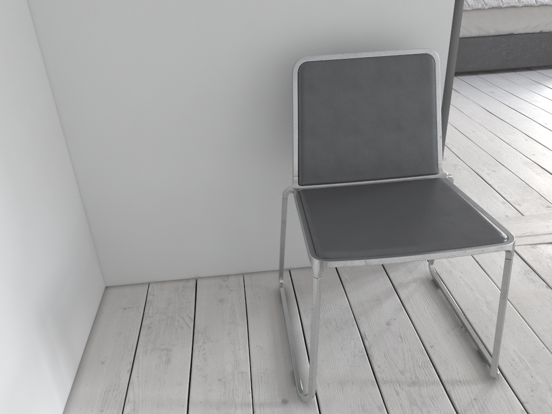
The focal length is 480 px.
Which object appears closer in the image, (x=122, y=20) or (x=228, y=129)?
(x=122, y=20)

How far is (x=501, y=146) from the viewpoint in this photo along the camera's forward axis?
8.91 feet

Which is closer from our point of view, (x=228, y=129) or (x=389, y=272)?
(x=228, y=129)

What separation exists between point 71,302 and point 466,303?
1250 millimetres

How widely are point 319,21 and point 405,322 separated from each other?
957 millimetres

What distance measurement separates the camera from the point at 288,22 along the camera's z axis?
138 centimetres

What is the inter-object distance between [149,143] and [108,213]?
0.30 m

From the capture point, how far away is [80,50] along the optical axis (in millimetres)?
1358

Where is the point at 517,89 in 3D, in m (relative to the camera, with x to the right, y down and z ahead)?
(1.85, -0.89, 3.67)

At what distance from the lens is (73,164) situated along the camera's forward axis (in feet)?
4.98

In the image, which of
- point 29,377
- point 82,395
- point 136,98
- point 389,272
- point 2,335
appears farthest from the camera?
point 389,272

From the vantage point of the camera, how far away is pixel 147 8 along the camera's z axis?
132cm

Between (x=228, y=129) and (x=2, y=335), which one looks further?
(x=228, y=129)

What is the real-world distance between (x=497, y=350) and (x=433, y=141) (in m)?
0.60

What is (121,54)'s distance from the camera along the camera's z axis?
4.51 ft

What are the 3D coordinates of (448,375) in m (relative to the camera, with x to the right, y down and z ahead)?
(0.48, 0.47, 1.33)

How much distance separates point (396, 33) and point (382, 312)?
875mm

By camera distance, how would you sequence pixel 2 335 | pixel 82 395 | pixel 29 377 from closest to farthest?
pixel 2 335 < pixel 29 377 < pixel 82 395

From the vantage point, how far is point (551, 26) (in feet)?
12.9

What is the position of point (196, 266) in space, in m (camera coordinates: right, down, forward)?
(-0.29, 0.22, 1.75)

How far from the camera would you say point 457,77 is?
13.2 ft

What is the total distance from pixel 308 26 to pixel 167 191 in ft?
2.26

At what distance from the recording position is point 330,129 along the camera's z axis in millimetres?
1375
